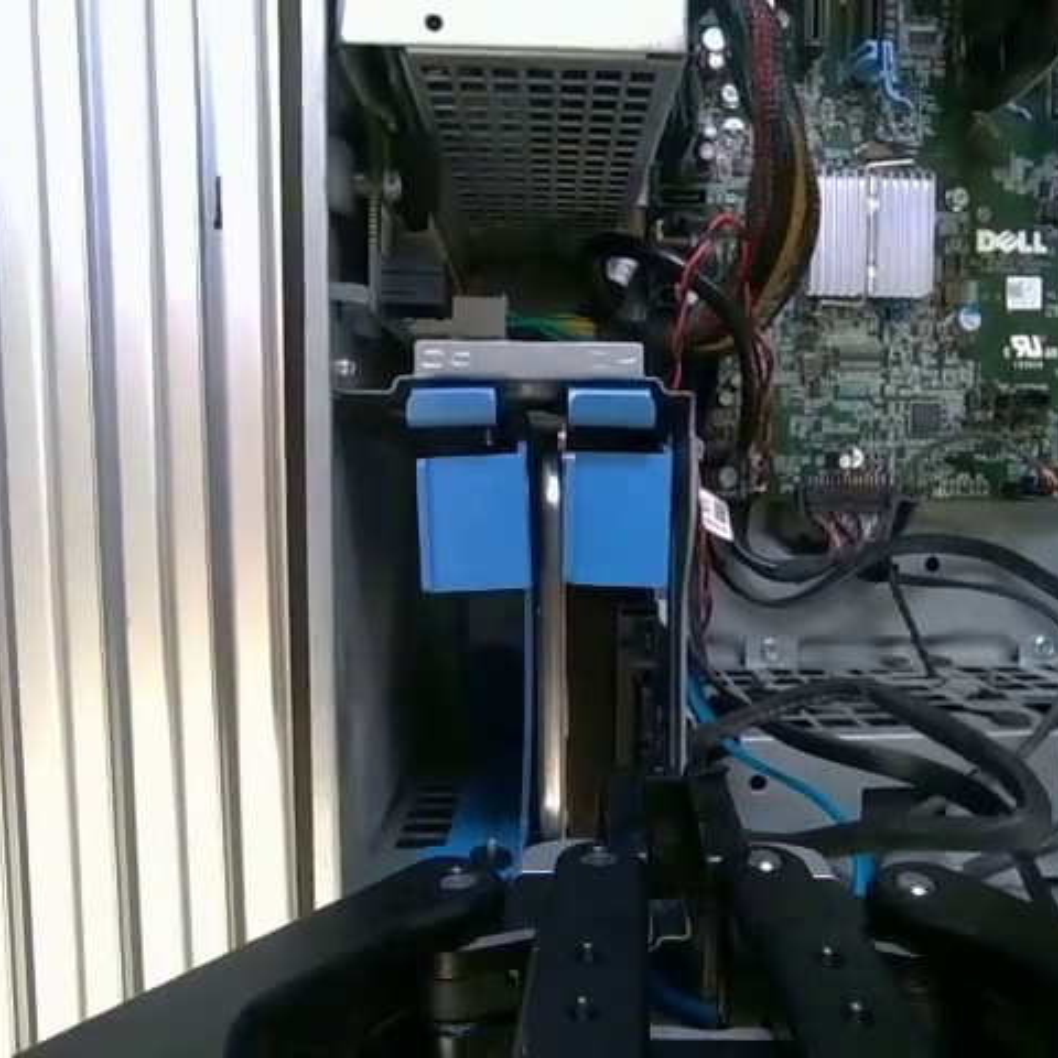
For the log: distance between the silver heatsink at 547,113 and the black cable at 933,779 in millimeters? 171 mm
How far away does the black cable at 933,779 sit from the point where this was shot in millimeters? 200 mm
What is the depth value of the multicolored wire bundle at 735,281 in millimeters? 247 mm
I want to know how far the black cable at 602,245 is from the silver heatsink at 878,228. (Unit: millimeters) 107 mm
